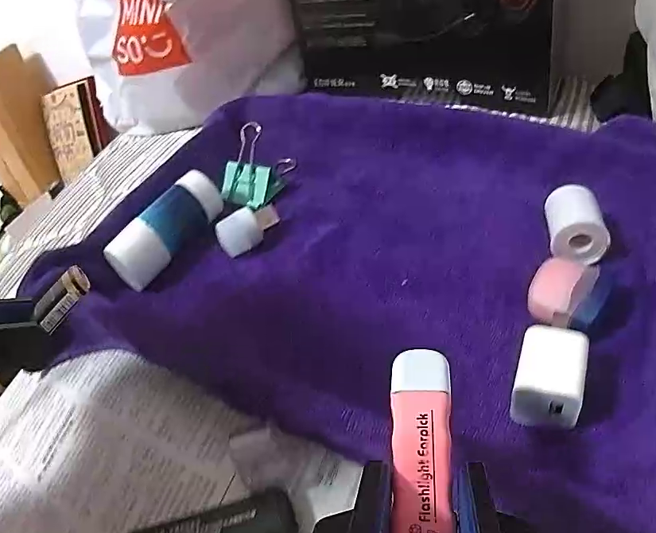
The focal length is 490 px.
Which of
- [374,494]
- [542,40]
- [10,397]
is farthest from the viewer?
[542,40]

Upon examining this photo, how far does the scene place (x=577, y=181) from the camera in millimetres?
250

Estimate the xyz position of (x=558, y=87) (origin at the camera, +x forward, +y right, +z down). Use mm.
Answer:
(357, 182, -157)

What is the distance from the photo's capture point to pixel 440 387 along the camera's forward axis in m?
0.122

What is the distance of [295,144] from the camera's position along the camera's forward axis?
1.147ft

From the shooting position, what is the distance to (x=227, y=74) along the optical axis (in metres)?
0.399

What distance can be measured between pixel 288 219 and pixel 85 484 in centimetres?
18.8

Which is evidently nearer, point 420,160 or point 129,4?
point 420,160

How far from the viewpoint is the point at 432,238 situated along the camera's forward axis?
25.6cm

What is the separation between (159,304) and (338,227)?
0.370 ft

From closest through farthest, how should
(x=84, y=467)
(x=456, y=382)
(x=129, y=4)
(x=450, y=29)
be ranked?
1. (x=456, y=382)
2. (x=84, y=467)
3. (x=450, y=29)
4. (x=129, y=4)

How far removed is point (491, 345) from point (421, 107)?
0.554 ft

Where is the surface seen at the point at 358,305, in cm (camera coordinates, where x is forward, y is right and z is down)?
(23.5, 1.5, 1.9)

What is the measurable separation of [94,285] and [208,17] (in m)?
0.221

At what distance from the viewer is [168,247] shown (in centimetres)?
28.6

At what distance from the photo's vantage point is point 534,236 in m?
0.240

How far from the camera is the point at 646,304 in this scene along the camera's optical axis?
7.59 inches

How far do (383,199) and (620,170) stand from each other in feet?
0.455

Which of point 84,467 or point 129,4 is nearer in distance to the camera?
point 84,467

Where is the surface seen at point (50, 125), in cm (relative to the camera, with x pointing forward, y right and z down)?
(78.4, -52.5, -27.9)

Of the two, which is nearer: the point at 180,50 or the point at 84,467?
the point at 84,467

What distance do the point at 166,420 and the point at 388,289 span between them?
127 mm

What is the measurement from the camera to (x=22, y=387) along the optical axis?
27.0 centimetres
